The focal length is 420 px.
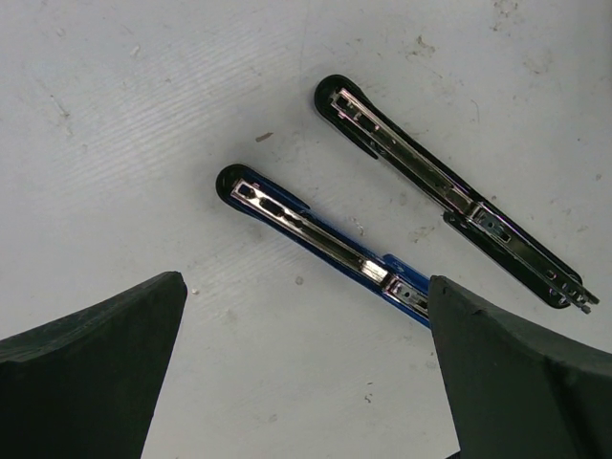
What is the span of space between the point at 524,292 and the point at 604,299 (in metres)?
0.087

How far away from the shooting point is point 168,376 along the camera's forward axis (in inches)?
12.81

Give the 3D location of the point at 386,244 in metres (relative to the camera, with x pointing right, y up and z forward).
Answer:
(0.063, -0.012, 0.321)

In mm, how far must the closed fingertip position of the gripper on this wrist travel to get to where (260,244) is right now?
161

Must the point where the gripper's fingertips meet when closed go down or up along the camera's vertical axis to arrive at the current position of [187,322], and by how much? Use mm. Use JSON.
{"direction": "down", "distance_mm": 52}

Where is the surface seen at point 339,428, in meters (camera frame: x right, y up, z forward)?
(0.030, -0.177, 0.364)

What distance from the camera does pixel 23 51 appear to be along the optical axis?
25.1 cm

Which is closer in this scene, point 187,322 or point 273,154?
point 273,154

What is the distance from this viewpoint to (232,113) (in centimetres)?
27.8

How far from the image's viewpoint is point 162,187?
28.5cm

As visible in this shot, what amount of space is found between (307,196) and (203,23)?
130mm

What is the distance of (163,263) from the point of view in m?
0.300

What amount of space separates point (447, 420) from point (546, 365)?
1.173ft

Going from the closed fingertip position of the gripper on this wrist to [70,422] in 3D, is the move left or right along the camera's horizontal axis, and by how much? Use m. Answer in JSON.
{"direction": "left", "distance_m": 0.047}

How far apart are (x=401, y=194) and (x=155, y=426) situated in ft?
0.889

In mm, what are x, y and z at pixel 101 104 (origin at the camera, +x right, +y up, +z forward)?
(-129, 79, 266)

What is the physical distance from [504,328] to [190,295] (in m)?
0.256

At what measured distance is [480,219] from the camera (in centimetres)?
29.8

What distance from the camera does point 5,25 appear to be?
247 millimetres

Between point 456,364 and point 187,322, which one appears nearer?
point 456,364

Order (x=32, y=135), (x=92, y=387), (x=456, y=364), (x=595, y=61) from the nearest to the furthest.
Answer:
(x=92, y=387)
(x=456, y=364)
(x=32, y=135)
(x=595, y=61)

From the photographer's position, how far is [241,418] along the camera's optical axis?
1.136 feet

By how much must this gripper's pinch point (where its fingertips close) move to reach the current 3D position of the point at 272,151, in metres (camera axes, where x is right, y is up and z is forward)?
(-0.023, 0.073, 0.140)

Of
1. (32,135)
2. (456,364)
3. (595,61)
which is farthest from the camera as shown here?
(595,61)

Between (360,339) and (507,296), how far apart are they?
0.438 feet

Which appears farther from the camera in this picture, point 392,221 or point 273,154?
point 392,221

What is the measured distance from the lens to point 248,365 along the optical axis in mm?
333
